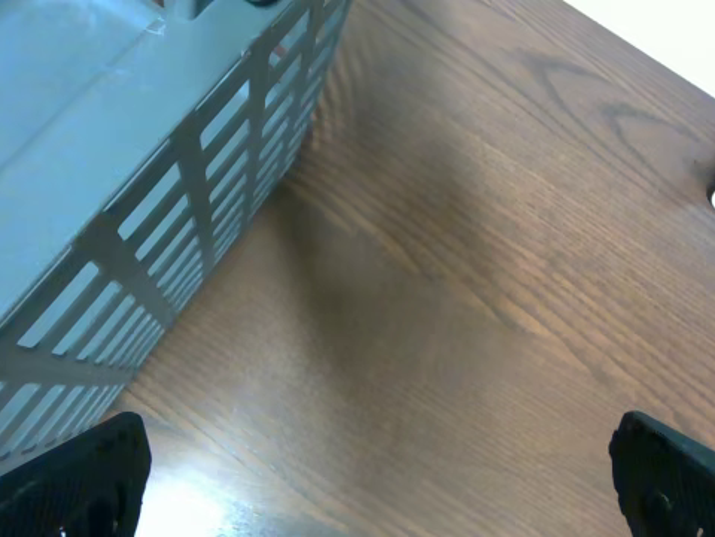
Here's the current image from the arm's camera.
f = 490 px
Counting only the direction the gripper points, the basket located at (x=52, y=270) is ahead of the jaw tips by 3.1 cm.
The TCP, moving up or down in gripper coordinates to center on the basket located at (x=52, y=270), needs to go 2.2 cm up.
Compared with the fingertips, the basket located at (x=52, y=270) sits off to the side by 7.6 cm left.
